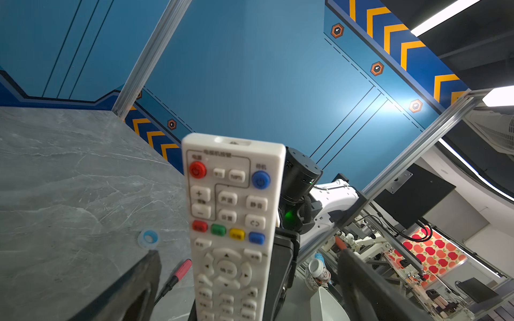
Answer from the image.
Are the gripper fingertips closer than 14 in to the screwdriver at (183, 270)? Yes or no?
No

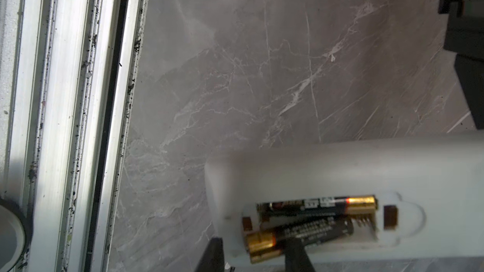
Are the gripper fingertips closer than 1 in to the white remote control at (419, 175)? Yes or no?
No

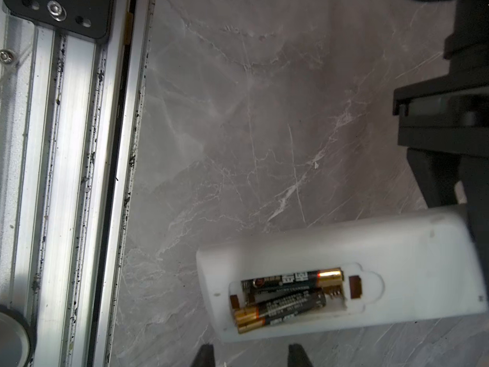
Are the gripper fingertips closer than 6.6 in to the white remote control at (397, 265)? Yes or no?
Yes

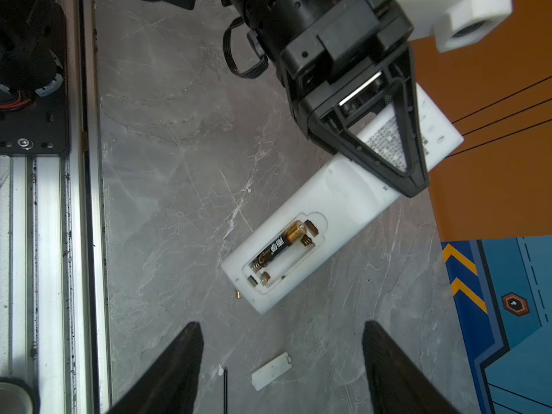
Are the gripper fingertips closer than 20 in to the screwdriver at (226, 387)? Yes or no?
Yes

